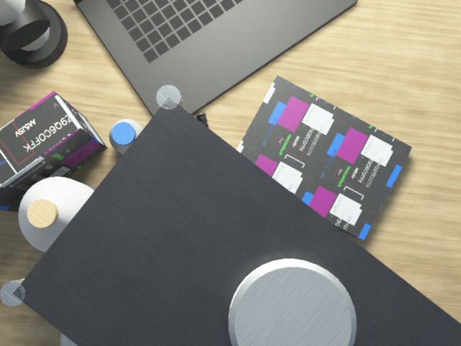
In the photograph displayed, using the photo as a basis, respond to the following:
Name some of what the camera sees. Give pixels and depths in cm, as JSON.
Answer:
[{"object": "book", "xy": [324, 156], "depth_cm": 115.4}]

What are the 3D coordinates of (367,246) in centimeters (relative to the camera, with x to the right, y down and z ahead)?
(19.5, 10.4, 117.7)

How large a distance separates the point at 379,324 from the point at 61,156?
1.863ft

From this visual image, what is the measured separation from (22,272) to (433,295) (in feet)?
1.91

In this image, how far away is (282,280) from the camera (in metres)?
0.55

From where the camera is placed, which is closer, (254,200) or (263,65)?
(254,200)

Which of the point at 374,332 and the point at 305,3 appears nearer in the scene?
the point at 374,332

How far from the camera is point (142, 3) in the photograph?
1190 millimetres

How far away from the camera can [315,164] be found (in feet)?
3.78

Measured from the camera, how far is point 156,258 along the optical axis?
0.58 meters

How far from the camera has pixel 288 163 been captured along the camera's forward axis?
1153 mm

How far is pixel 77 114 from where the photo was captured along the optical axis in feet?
3.52

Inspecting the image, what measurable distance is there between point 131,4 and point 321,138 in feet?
1.09

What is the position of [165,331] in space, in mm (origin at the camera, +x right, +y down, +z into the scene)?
(-46, 111, 580)

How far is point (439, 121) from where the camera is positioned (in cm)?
119.1

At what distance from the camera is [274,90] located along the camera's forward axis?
1.16 meters

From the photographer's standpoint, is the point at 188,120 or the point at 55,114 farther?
the point at 55,114

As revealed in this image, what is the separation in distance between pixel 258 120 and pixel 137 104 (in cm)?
17.8
